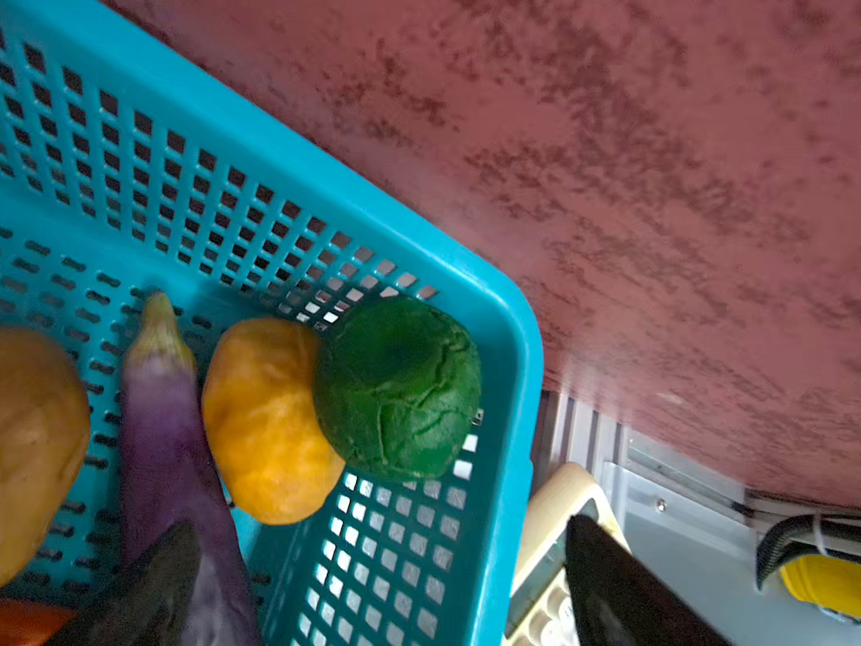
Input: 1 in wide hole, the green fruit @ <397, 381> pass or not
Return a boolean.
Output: false
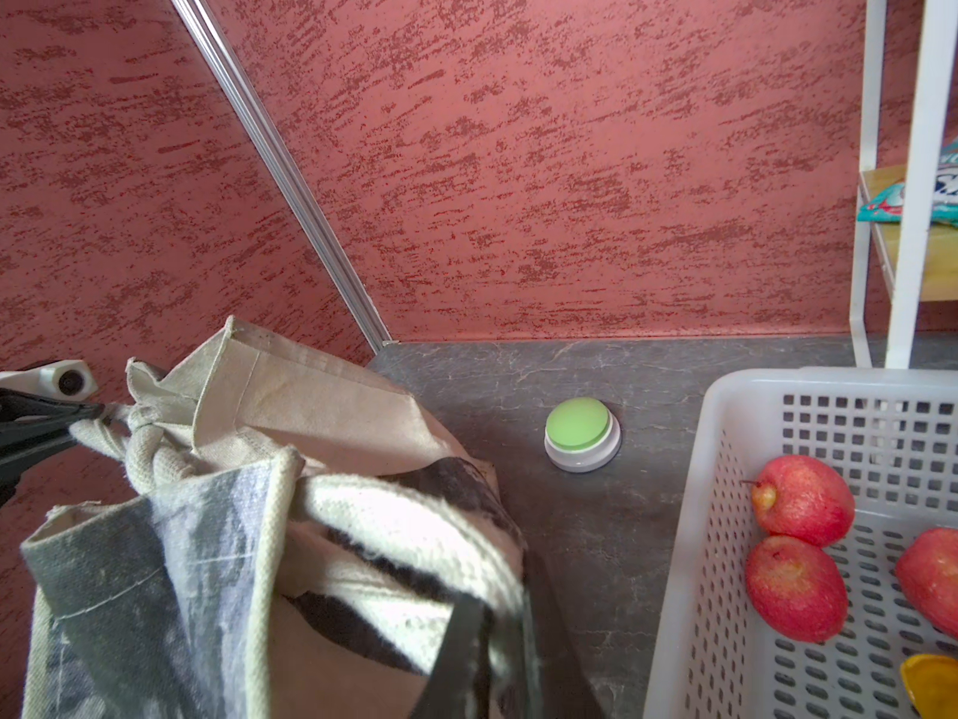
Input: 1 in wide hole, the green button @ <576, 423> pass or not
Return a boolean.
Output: false
